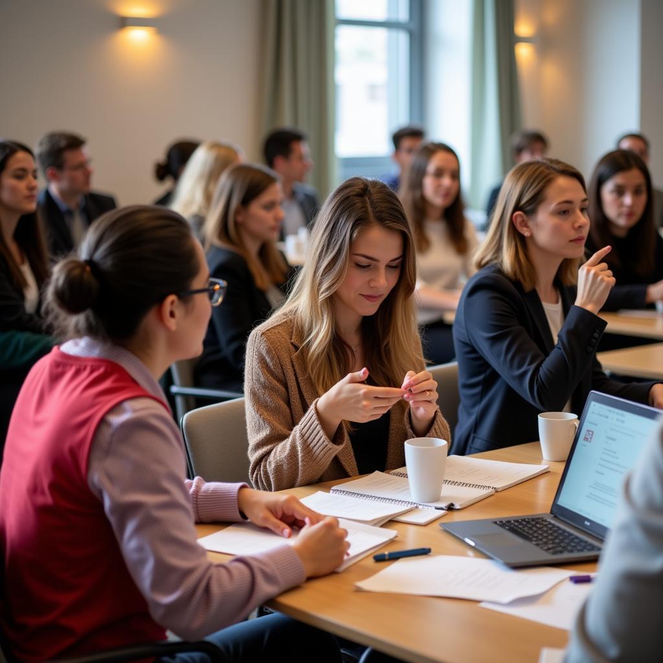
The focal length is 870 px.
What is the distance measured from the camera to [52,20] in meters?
5.71

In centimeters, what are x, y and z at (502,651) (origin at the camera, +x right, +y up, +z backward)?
(23, -42, -115)

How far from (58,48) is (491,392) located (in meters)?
4.54

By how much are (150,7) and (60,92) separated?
907mm

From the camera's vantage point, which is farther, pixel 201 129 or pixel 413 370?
pixel 201 129

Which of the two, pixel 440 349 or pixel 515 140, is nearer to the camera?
pixel 440 349

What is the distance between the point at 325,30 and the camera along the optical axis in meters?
6.78

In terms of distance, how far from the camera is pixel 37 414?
136cm

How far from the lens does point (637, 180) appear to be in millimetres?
3738

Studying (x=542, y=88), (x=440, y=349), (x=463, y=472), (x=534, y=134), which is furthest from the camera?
(x=542, y=88)

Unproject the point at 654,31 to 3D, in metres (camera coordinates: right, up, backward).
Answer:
(2.92, 2.71, -7.86)

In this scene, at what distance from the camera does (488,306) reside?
2.34 metres

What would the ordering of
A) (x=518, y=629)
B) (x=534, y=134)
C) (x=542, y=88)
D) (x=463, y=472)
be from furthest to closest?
1. (x=542, y=88)
2. (x=534, y=134)
3. (x=463, y=472)
4. (x=518, y=629)

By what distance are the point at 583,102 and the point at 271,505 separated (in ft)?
25.1

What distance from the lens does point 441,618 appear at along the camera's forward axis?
1.24 metres

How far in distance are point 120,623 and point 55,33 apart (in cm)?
524

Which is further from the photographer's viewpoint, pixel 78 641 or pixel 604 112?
pixel 604 112

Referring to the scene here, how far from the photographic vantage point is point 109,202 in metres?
5.39

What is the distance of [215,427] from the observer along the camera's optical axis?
206 cm

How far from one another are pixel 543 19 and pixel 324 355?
24.7ft

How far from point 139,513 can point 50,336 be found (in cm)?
249

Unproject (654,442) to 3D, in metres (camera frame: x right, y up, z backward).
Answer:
(0.31, -0.11, -0.83)

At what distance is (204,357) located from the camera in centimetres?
351
